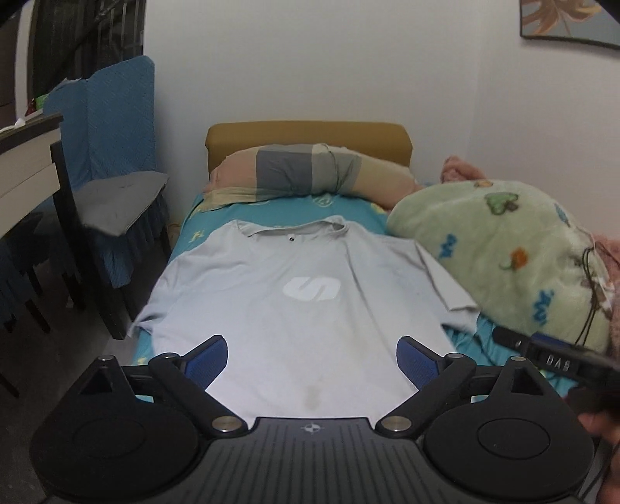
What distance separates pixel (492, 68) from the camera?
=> 0.862m
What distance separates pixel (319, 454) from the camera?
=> 0.051m
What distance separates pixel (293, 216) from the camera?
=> 0.712m
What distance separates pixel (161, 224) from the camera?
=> 1.035m
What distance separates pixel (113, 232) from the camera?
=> 0.655m
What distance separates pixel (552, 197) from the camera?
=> 0.722m
